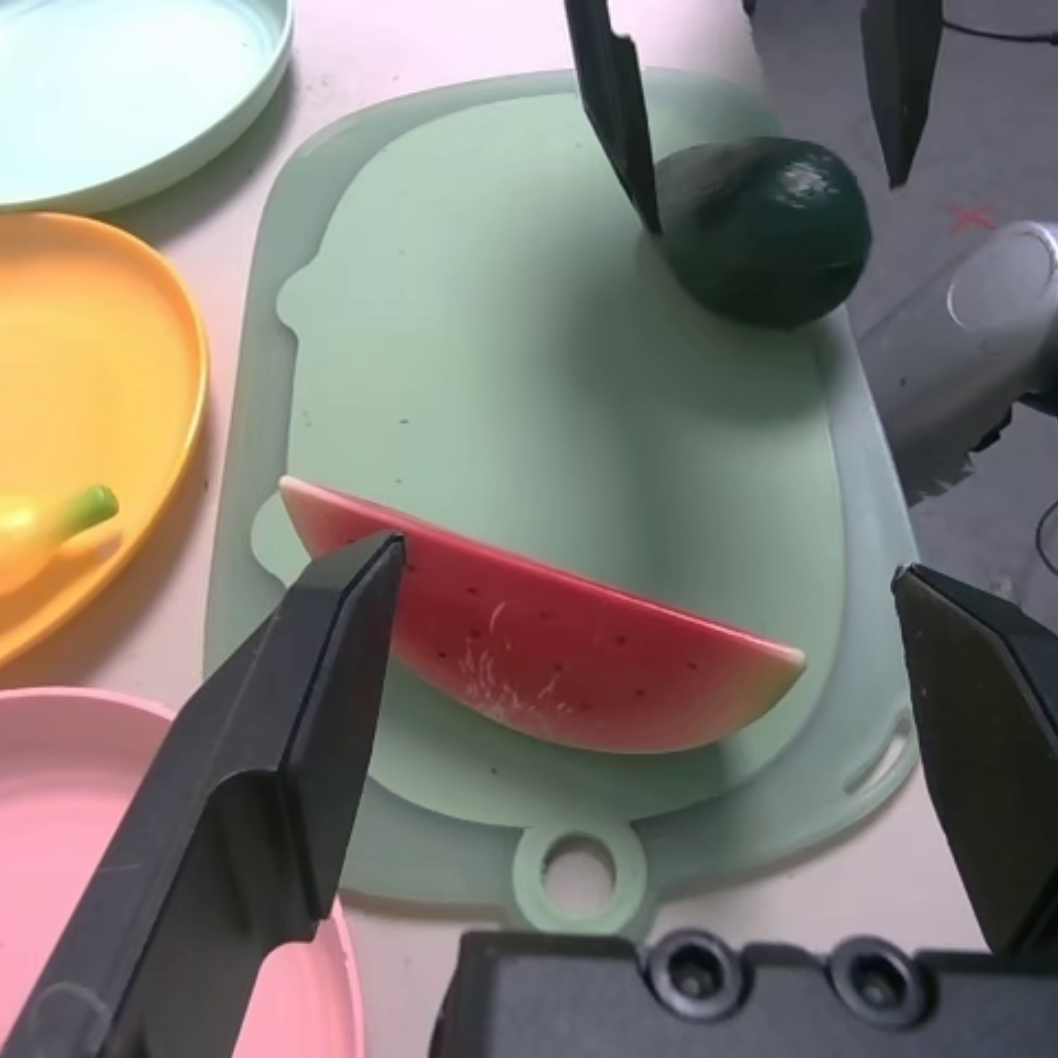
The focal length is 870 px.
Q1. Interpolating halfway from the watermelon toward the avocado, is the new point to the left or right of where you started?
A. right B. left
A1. A.

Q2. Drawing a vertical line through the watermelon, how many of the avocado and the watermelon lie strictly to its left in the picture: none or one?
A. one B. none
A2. B.

